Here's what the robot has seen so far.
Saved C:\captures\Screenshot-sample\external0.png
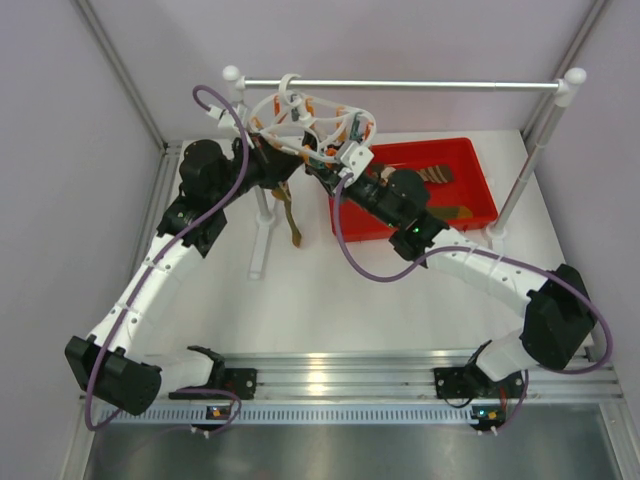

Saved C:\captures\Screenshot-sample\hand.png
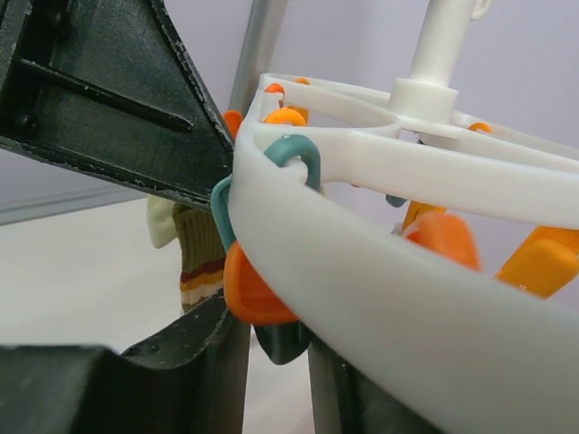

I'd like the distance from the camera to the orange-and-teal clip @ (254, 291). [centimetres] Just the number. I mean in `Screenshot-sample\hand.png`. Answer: 8.8
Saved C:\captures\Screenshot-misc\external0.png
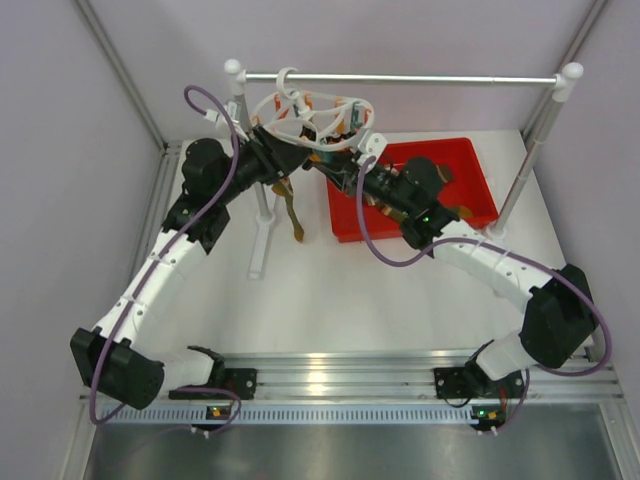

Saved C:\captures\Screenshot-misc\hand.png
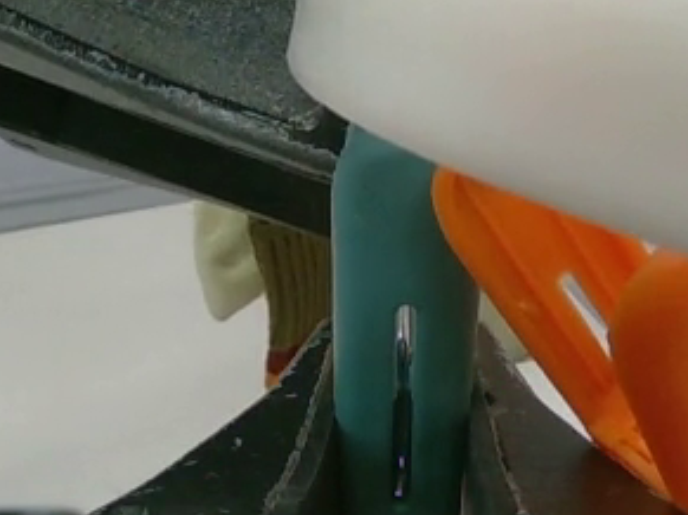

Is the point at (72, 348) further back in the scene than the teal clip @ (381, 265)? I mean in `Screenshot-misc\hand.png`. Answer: yes
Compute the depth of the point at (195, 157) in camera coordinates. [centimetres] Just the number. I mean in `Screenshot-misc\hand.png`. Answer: 17.2
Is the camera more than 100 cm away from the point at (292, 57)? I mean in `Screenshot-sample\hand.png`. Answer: no
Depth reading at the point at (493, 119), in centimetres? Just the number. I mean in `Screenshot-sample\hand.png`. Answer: 48.0
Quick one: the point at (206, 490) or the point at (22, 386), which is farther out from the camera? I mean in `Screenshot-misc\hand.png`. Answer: point at (22, 386)
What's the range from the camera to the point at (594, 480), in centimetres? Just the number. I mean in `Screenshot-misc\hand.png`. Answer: 8.5
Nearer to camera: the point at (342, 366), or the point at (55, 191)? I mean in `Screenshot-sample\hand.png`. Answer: point at (342, 366)
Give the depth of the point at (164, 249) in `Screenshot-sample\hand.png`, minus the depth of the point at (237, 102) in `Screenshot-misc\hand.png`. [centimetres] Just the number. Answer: 48.6
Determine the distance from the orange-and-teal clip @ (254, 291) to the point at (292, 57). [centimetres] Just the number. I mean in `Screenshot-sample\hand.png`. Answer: 69.0
